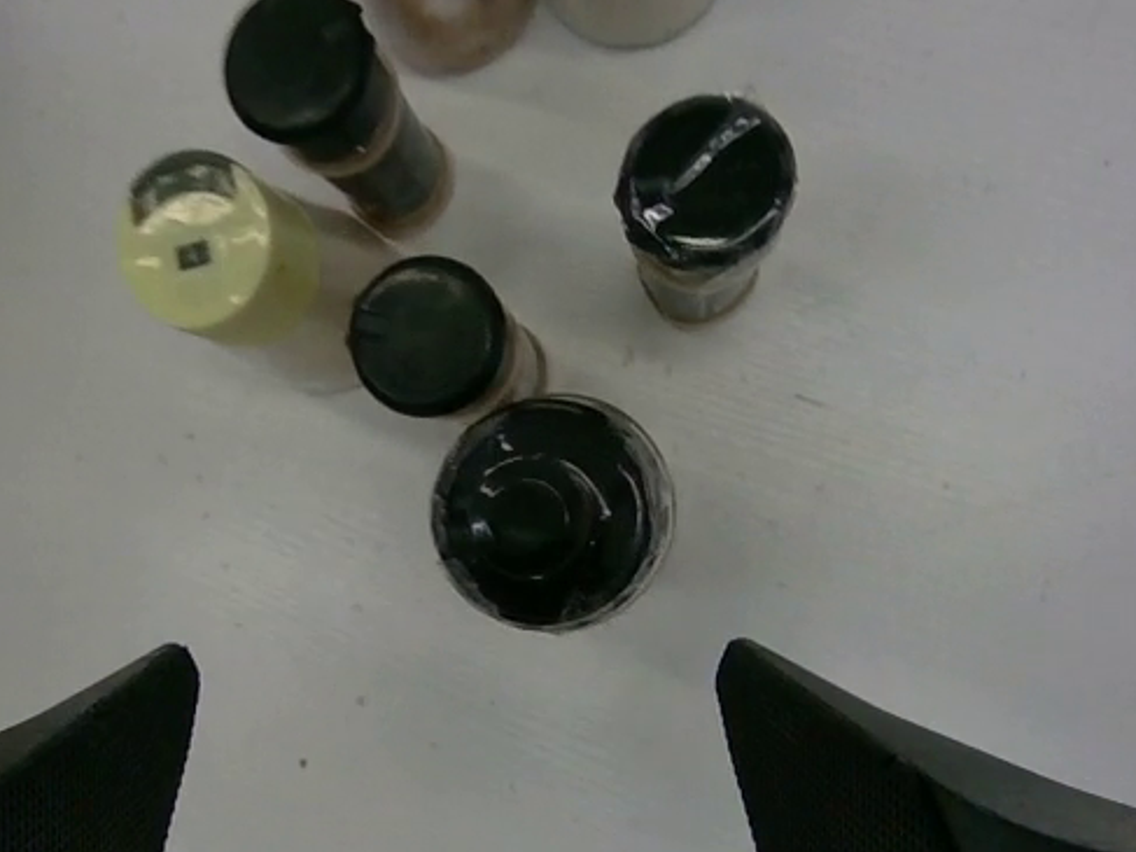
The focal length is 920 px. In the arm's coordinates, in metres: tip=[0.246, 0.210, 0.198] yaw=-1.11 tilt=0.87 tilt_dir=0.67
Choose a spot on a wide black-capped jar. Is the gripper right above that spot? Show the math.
Wide black-capped jar: pixel (551, 510)
Spot straight below the gripper: (587, 568)
Gap right in the image ≈ 0.013 m (measured parallel to the ground, though from here the point appears left of the landing spot)
Gap up in the image ≈ 0.022 m
Image right, in the arm's axes = (cos(yaw), sin(yaw)) = (cos(-1.11), sin(-1.11)) = (0.445, -0.896)
Image up, in the arm's axes = (-sin(yaw), cos(yaw)) = (0.896, 0.445)
Move = gap right * image right + gap up * image up = 0.013 * (0.445, -0.896) + 0.022 * (0.896, 0.445) = (0.025, -0.002) m
Goal = tip + move = (0.246, 0.210) + (0.025, -0.002) = (0.271, 0.208) m
Length of the move = sqrt(0.025^2 + (-0.002)^2) = 0.025 m
Lined up (within 0.02 m)? 0.025 >= 0.02, so no
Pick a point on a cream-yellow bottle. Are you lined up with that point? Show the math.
Cream-yellow bottle: pixel (201, 241)
Spot straight below the gripper: (587, 568)
Gap right in the image ≈ -0.087 m
Gap up in the image ≈ 0.091 m
Image right, in the arm's axes = (cos(yaw), sin(yaw)) = (cos(-1.11), sin(-1.11)) = (0.445, -0.896)
Image up, in the arm's axes = (-sin(yaw), cos(yaw)) = (0.896, 0.445)
Move = gap right * image right + gap up * image up = -0.087 * (0.445, -0.896) + 0.091 * (0.896, 0.445) = (0.043, 0.118) m
Goal = tip + move = (0.246, 0.210) + (0.043, 0.118) = (0.289, 0.328) m
Length of the move = sqrt(0.043^2 + 0.118^2) = 0.126 m
Lined up (within 0.02 m)? 0.126 >= 0.02, so no
